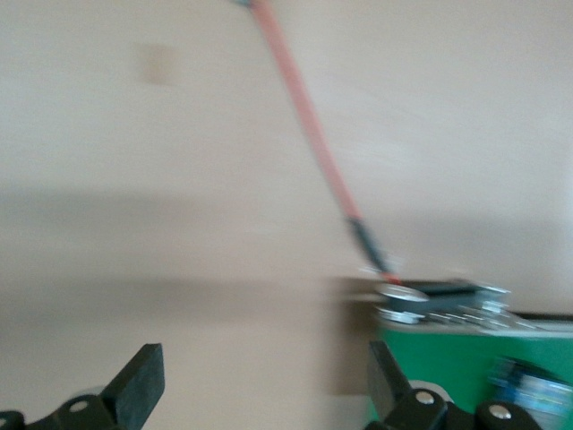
how far away is point column 307, row 373 from the camera in this shot
Roughly is fine. Write numbers in words. Thirty-two centimetres
Depth estimate for point column 313, row 174, please. Roughly is fine. Write numbers in words. Thirty centimetres
Please give distance of point column 313, row 174 from point column 355, row 200. Roughly is fine. Write numbers in words. Four centimetres
How far is point column 355, row 200 from where the picture was taken? Roughly is fine. Write numbers in words. Thirty centimetres
What is the distance between the camera and point column 190, row 296? Roughly is fine. Write numbers in words. Twenty-nine centimetres
At what distance from the camera does point column 423, row 197 appear? Roughly is fine. Write numbers in words. Thirty-one centimetres
